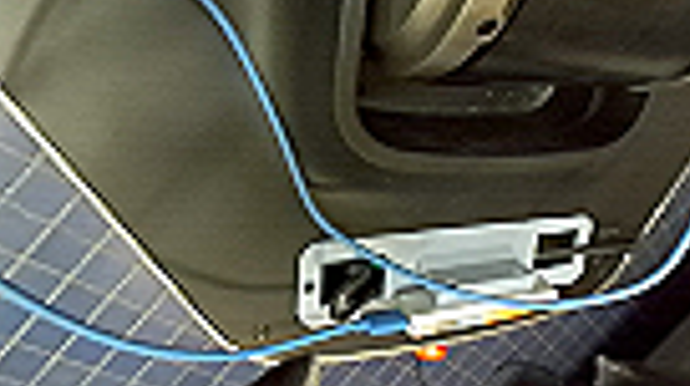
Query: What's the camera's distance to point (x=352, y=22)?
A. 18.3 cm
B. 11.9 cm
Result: A.
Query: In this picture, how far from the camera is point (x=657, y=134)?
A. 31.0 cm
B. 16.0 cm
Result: A.
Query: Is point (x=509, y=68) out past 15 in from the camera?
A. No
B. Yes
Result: A.
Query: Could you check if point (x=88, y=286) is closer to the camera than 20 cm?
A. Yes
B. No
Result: B.
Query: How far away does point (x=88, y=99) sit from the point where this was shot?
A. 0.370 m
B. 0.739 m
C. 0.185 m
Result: C.
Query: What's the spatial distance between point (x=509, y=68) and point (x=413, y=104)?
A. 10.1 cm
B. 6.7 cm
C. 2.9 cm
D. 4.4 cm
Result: A.
